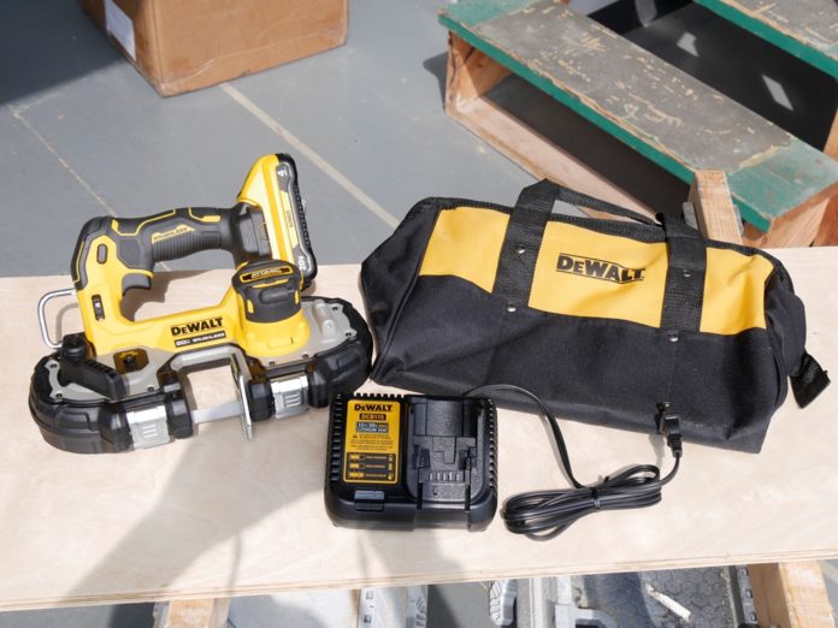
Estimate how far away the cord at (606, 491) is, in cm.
123.1
